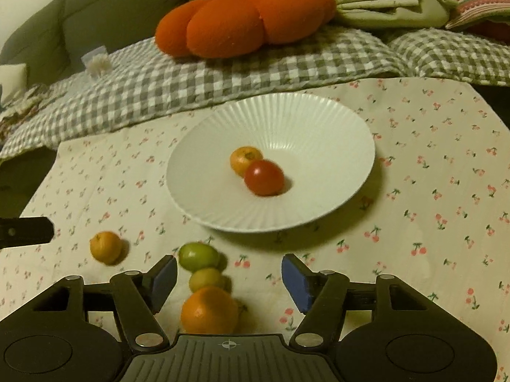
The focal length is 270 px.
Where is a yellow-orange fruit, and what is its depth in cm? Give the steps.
Position in the image: (245, 159)
Opposite edges: (232, 169), (255, 147)
Size in pixels = √((255 - 232)² + (169 - 147)²) = 32 px
Real size ≈ 3.4 cm
Depth = focal length × real size / size in pixels = 270 × 3.4 / 32 = 28.7 cm
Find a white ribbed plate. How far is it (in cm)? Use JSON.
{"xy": [339, 125], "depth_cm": 27.3}
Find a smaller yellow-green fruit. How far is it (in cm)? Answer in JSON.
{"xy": [208, 279], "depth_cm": 20.4}
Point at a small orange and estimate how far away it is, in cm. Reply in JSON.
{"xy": [105, 247], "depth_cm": 25.9}
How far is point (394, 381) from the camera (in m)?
0.038
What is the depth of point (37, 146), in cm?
54.3
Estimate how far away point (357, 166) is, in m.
0.224
